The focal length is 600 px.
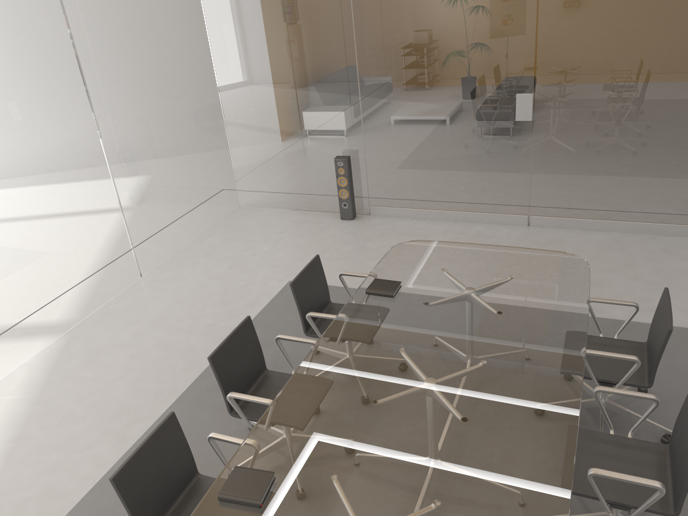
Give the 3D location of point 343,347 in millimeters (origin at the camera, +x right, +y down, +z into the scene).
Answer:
(-2, 484, 3216)

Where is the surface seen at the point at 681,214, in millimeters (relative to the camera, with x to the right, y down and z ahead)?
(3064, -393, 5407)

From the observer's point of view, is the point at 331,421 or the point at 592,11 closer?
the point at 331,421

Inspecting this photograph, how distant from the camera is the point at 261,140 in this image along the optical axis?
6.79 m

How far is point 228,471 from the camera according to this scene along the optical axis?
2.50 meters

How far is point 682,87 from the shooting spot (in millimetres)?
4955

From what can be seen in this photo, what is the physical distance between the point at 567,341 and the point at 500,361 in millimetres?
388

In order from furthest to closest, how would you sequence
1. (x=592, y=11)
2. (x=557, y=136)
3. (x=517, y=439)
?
1. (x=557, y=136)
2. (x=592, y=11)
3. (x=517, y=439)

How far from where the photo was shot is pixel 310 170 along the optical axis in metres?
6.73

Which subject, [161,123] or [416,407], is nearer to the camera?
[416,407]

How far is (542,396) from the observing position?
2.72m

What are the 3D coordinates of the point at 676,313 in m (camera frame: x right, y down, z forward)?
(2.47, 0.41, 4.42)

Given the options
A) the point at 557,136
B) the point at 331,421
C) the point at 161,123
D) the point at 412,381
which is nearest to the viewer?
the point at 331,421

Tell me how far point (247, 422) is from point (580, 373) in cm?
170

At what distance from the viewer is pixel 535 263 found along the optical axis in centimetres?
383

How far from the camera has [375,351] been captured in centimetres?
316

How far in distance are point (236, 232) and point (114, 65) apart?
2130 mm

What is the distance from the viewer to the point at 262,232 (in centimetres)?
657

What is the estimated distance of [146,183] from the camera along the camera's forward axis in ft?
19.1

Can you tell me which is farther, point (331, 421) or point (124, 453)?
point (124, 453)

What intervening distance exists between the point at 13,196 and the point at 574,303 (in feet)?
13.2

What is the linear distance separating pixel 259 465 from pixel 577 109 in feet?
14.3

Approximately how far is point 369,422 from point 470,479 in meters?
0.53
